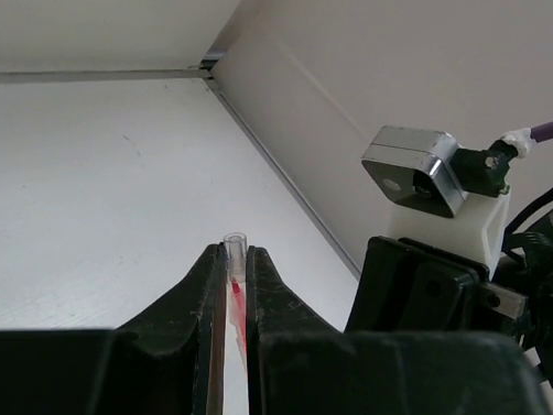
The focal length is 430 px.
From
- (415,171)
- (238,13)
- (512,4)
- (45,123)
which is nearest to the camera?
(415,171)

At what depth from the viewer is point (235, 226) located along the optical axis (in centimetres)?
67.2

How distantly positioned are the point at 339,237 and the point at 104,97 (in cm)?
50.4

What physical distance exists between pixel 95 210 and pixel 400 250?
0.428m

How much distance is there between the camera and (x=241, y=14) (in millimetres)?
859

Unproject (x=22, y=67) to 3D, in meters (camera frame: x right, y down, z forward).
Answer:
(-0.364, -0.200, 0.596)

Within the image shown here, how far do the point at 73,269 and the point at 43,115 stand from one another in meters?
0.235

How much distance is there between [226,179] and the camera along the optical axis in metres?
0.725

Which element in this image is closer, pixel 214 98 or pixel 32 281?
pixel 32 281

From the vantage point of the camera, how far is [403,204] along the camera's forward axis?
227 millimetres

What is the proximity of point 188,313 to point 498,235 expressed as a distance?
0.558ft

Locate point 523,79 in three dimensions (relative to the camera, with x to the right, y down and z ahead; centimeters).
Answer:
(36.4, -18.8, 64.7)

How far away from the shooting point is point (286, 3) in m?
0.829

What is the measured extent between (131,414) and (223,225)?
2.024ft

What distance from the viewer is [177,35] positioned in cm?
76.1

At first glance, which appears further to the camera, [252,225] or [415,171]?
[252,225]

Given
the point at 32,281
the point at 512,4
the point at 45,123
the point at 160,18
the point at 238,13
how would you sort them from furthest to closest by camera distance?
the point at 238,13 > the point at 160,18 > the point at 512,4 > the point at 45,123 > the point at 32,281

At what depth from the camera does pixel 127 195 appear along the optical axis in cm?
57.7

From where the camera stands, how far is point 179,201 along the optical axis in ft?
2.061

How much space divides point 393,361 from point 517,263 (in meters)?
0.248

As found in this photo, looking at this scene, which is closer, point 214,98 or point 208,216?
point 208,216

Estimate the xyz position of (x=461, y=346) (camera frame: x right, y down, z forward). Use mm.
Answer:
(14, 11, 34)

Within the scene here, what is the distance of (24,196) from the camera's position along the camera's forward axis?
48.3cm
